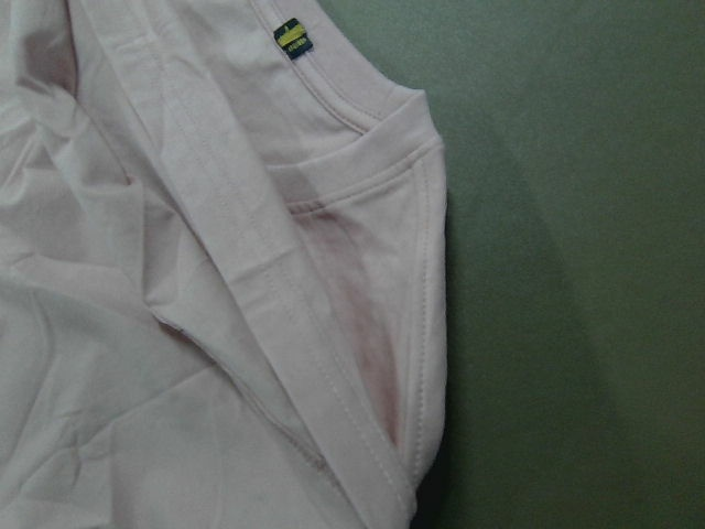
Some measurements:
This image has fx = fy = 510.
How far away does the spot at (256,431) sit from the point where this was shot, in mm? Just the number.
203

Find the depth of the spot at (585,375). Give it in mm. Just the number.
187

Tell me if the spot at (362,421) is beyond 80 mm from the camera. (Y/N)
Y

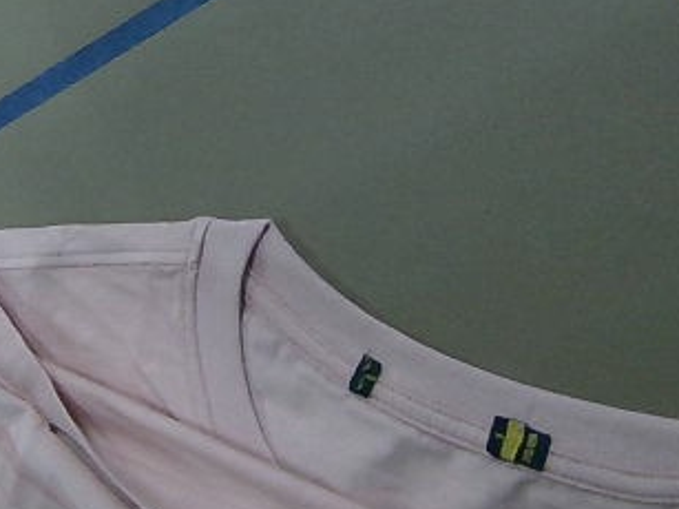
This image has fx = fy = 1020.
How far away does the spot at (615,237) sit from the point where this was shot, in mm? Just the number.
309

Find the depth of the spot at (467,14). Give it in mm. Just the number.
319

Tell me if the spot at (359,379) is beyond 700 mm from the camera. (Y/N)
N

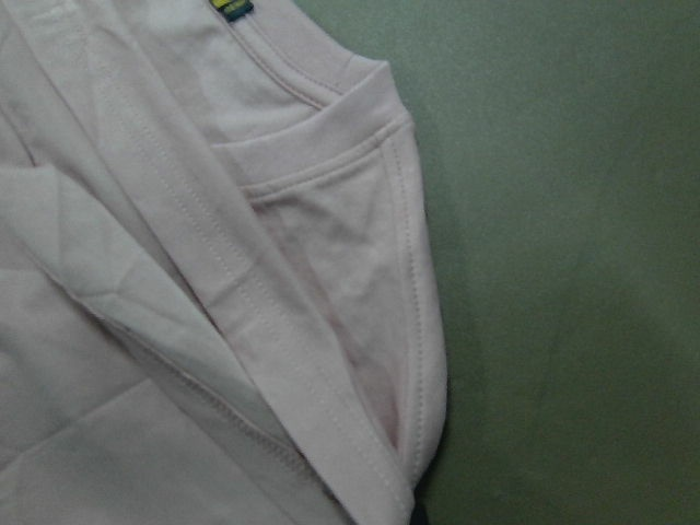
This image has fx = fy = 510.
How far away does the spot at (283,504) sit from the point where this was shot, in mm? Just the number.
161

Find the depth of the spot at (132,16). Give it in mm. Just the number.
192

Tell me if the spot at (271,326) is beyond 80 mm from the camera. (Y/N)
Y

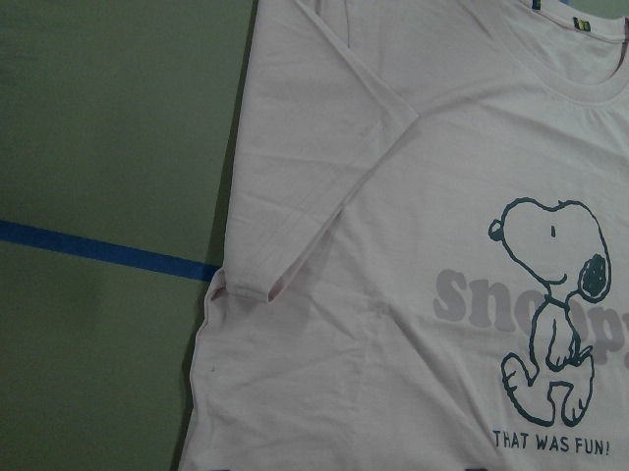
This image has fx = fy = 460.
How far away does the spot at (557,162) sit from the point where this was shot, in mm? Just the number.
366

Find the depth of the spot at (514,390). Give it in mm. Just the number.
317

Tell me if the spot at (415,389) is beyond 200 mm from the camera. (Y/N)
Y

